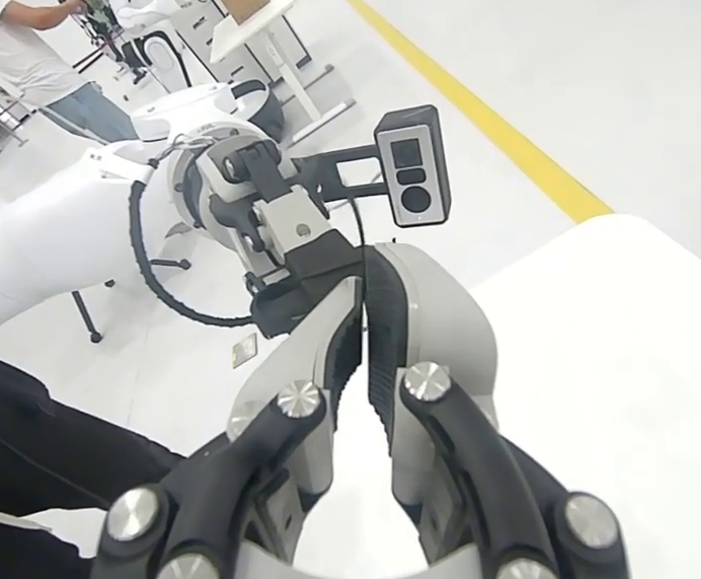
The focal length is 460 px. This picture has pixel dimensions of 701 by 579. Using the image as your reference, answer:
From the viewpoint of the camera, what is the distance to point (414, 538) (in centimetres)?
42.7

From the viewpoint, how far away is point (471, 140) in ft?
6.055

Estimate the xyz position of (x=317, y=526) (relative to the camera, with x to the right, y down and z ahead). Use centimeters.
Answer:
(-3.4, 24.8, 48.4)

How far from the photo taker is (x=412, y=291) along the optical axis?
0.336ft

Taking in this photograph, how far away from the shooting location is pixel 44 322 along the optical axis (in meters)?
3.094

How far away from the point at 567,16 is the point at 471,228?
1276 mm

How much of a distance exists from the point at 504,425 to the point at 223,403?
1460 mm

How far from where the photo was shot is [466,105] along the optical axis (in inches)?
78.97

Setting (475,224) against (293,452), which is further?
(475,224)

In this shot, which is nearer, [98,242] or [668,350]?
[98,242]

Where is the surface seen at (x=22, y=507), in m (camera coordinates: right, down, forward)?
(-0.528, 0.350, 0.759)

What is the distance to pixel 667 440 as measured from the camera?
1.201 ft

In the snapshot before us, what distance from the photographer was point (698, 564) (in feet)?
1.038

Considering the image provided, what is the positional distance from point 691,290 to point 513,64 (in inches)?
76.32

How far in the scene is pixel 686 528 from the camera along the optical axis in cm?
33.0

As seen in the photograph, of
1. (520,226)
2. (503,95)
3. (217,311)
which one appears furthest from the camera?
(217,311)

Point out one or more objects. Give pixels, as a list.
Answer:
- zip tie (363,260)

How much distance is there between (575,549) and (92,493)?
0.967 meters
